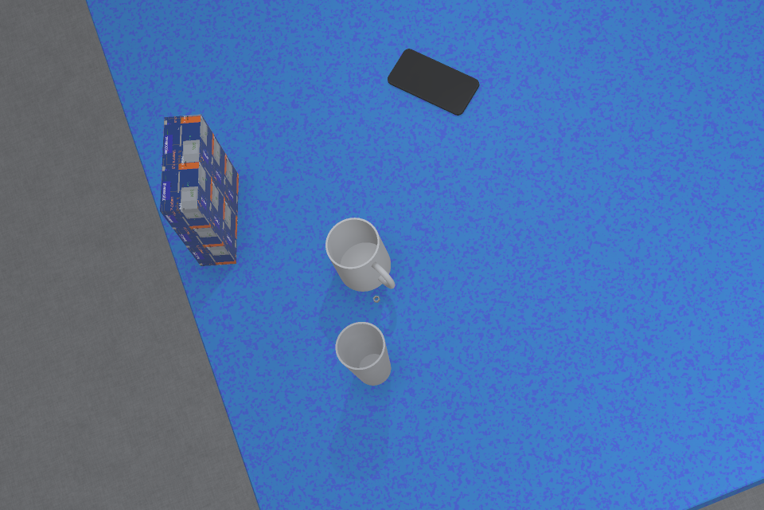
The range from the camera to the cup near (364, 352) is 10.0 ft.
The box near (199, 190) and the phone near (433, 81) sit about 1.5 ft from each other.
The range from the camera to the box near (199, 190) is 9.8 ft.
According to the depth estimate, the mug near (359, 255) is 10.3 ft from the camera.
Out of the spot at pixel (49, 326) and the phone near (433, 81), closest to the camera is the phone near (433, 81).
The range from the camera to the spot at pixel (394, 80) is 10.6 ft.
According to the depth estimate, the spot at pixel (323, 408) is 10.0 ft from the camera.
